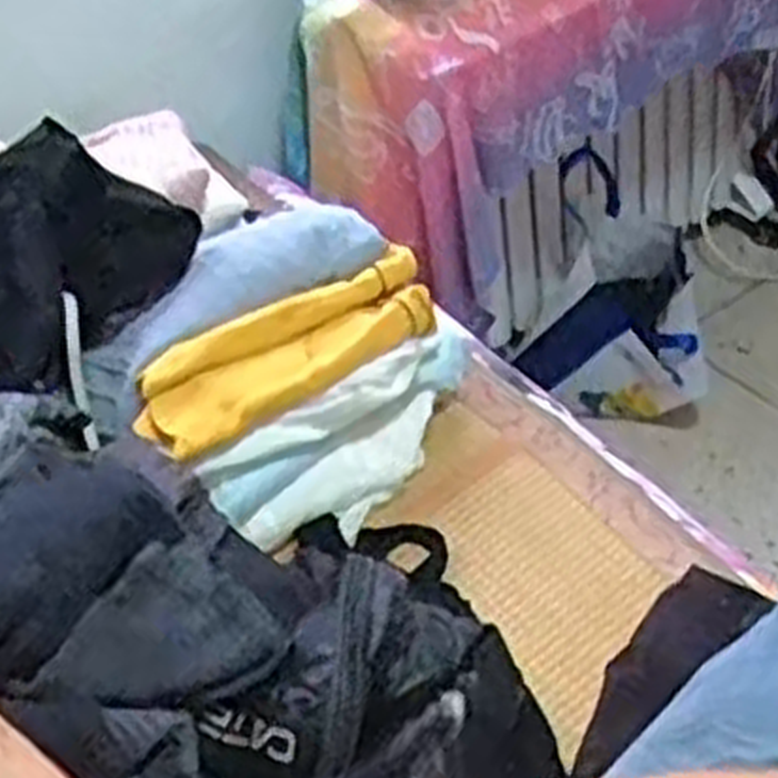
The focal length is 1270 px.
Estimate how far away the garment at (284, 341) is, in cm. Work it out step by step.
Opposite edges: (134, 427), (429, 292)
Real size ≈ 29.3 cm
Size in the image = √((429 − 134)² + (427 − 292)²) = 324 px
Distance = focal length × real size / size in the image = 1270 × 29.3 / 324 = 114.8 cm
